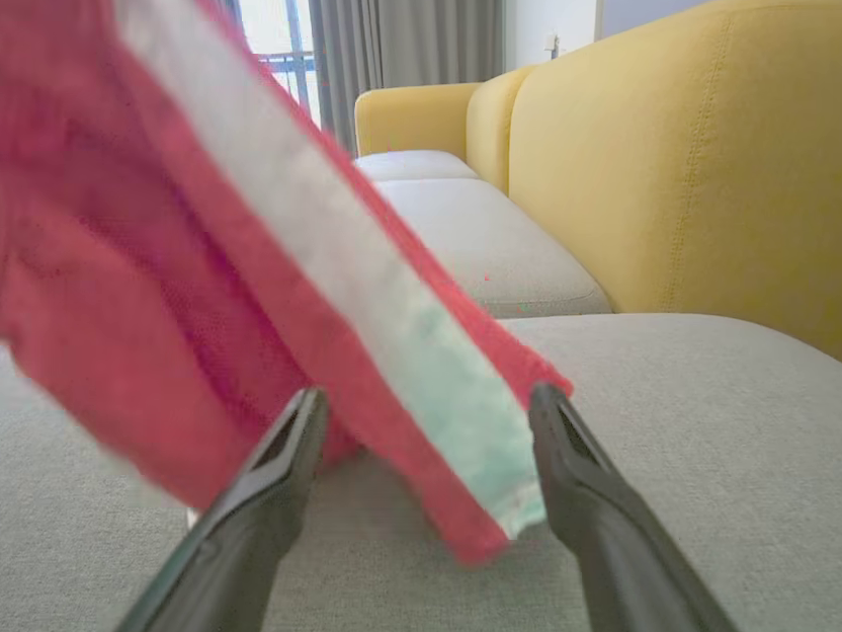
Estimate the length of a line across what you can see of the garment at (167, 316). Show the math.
Actual span ≈ 13.5 cm
Edges: (67, 409), (343, 154)
Span in the image = √((343 - 67)² + (409 - 154)²) = 376 px
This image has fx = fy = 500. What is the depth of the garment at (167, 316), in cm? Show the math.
Distance from the camera = focal length · actual span / span in the image = 500 · 13.5 / 376 = 18.0 cm
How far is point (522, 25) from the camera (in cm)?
264.7
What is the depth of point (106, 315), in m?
0.175
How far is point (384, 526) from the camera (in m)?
0.249
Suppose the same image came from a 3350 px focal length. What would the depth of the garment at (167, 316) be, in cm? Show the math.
Distance from the camera = focal length · actual span / span in the image = 3350 · 13.5 / 376 = 120.3 cm
